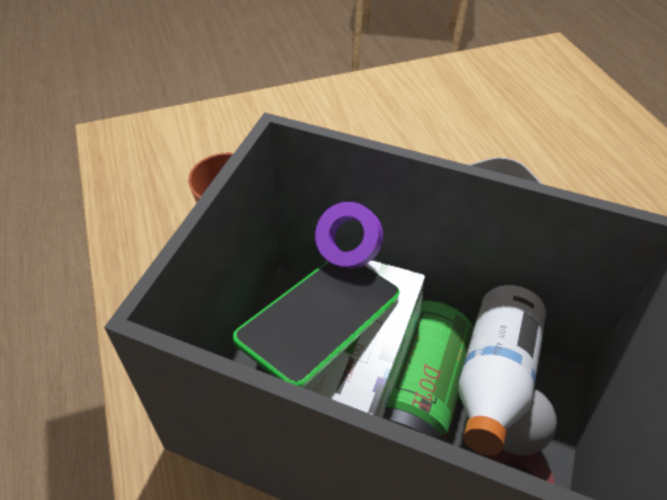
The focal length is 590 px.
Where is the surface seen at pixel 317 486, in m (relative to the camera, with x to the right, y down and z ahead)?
(-0.013, 0.190, 0.473)

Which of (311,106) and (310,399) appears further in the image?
(311,106)

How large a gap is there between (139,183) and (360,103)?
0.364 m

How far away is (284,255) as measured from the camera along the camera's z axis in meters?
0.694

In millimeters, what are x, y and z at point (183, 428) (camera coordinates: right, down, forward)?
(-129, 153, 497)

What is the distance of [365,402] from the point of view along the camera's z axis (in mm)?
466

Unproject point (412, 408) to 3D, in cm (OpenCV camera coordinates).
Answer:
(6.9, 13.9, 51.9)

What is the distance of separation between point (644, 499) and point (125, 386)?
472 mm

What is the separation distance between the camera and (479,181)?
511mm

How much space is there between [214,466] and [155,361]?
0.607 ft

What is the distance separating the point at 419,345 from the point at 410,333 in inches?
0.63

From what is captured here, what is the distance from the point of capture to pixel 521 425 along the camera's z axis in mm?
518

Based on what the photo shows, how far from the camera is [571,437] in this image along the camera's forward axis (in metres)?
0.589

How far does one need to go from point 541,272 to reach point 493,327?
3.13 inches

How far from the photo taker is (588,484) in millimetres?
509

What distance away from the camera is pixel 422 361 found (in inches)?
21.52

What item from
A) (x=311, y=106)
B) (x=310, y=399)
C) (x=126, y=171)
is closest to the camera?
(x=310, y=399)

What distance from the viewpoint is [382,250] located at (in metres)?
0.622

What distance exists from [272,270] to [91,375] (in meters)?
1.055

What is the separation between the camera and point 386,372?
0.480 meters

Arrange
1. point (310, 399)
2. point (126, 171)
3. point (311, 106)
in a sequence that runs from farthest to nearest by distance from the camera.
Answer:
point (311, 106) > point (126, 171) > point (310, 399)

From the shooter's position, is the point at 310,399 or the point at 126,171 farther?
the point at 126,171
